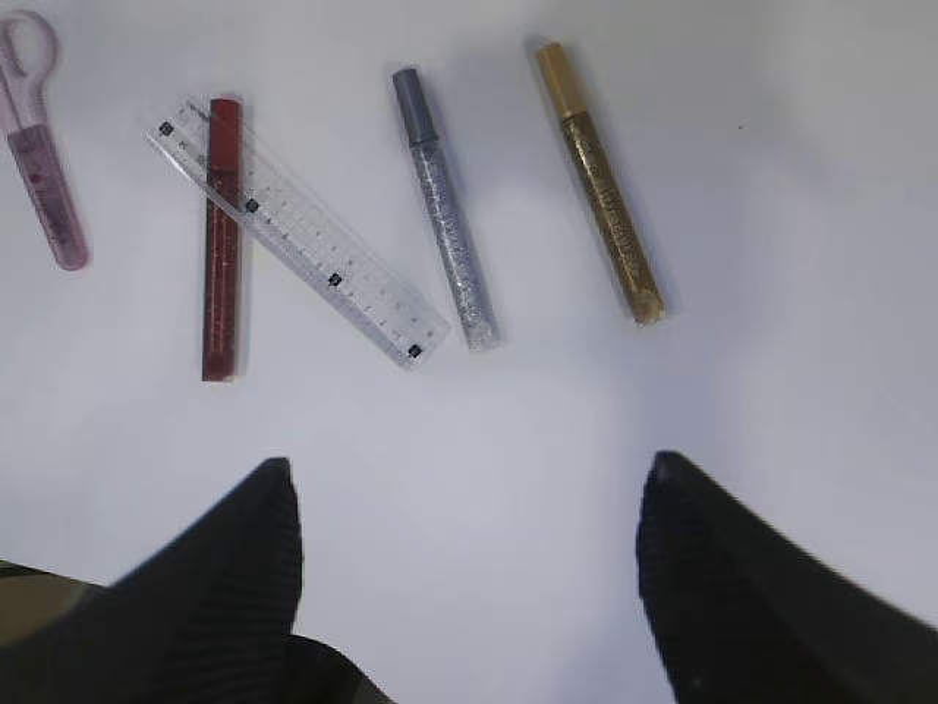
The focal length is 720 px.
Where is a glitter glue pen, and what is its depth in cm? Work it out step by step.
Position in the image: (444, 206)
Opposite edges: (403, 69), (487, 349)
Span in pixels = sqrt((487 - 403)^2 + (349 - 69)^2) = 292 px
Real span ≈ 13.0 cm
Distance from the camera = focal length * real span / span in pixels = 720 * 13.0 / 292 = 32.1 cm
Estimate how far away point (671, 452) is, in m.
0.116
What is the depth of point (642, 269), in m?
0.318
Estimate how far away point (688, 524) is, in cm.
9.6
